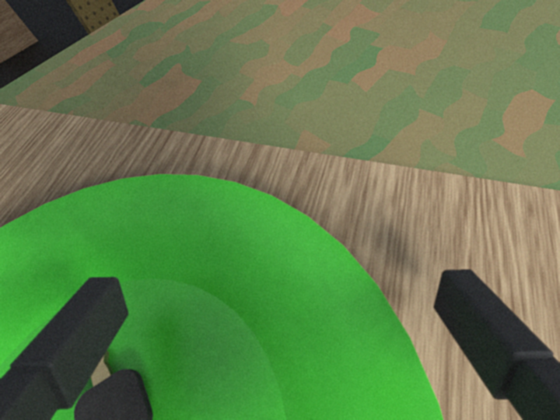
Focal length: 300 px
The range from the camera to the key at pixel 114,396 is ten centimetres.
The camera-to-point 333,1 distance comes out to twenty-one centimetres.
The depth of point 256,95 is seventeen centimetres.
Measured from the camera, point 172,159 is fifteen centimetres away.
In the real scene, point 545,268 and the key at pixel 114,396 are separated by fifteen centimetres, point to point.
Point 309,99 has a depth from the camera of seventeen centimetres.
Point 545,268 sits eleven centimetres from the camera.
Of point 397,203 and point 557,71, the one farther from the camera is point 557,71.
